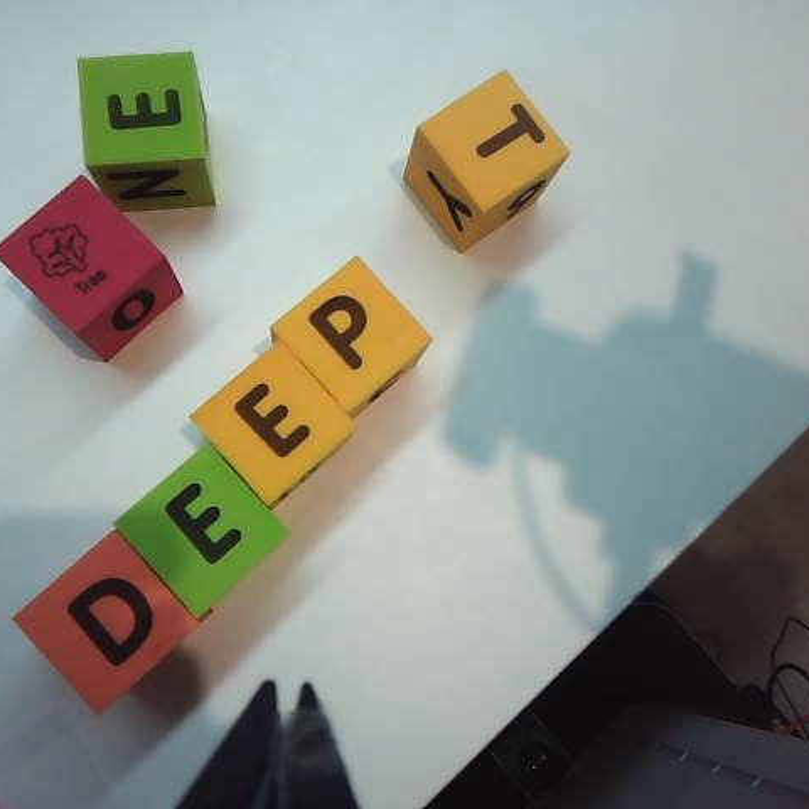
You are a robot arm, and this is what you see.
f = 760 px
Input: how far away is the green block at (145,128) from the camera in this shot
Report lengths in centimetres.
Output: Depth: 33.5 cm.
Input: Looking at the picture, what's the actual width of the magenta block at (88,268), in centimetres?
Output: Best guess: 6.8 cm.
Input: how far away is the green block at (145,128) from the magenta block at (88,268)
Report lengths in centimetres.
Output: Around 6.8 cm, point to point.
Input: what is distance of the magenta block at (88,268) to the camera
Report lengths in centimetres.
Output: Close to 32.2 cm.
